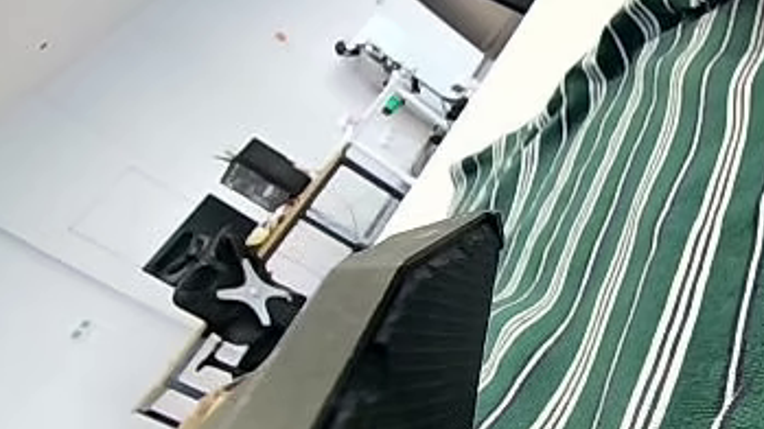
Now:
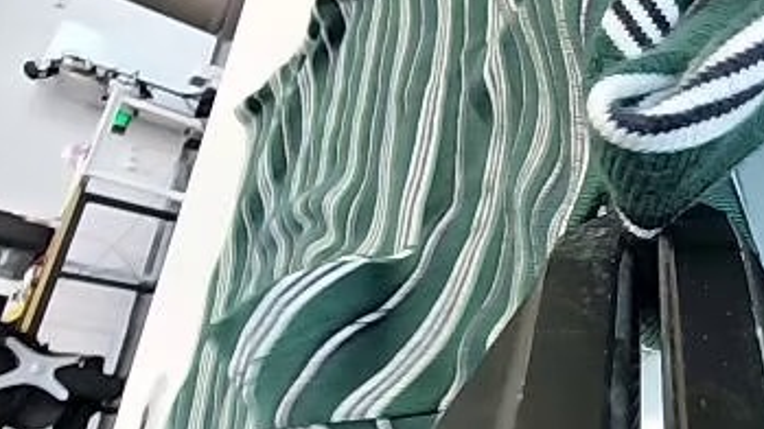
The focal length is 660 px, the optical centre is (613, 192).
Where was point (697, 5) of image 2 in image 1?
moved
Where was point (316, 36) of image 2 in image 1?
[554, 112]
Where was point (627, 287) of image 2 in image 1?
on the gripper
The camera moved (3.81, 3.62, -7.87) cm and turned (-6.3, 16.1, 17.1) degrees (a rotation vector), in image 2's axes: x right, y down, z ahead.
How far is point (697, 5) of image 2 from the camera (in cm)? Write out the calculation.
In image 1: it moved, so can't triangulate
Estimated depth ≈ 8.1 cm
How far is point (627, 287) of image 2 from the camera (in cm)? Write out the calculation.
In image 1: it moves with the camera, so can't triangulate
Estimated depth ≈ 7.3 cm
